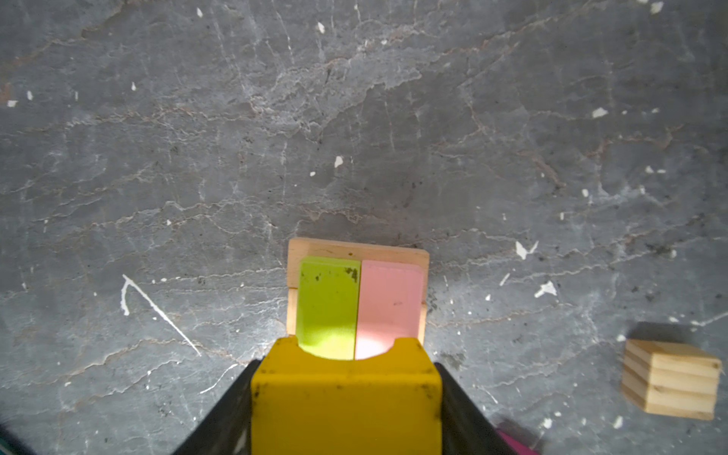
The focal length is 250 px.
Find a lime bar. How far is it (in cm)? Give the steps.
Pixel: (330, 277)
Edges: (297, 305), (357, 310)
Apparent size = √((357 − 297)² + (310 − 305)²) = 60 px
Actual size ≈ 2.9 cm
Depth = focal length × actual size / apparent size = 250 × 2.9 / 60 = 12.1 cm
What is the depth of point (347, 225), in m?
0.15
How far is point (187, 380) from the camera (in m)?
0.17
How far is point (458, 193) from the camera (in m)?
0.14
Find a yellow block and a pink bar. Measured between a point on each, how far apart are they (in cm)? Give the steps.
Yellow block: at (327, 406), depth ≈ 7.6 cm
Pink bar: at (390, 288), depth ≈ 11.8 cm
Difference in the image plane ≈ 3.5 cm
Depth difference = 11.8 − 7.6 = 4.2 cm
Straight-line distance = √(difference in the image plane² + depth difference²) = √(3.5² + 4.2²) = 5.5 cm
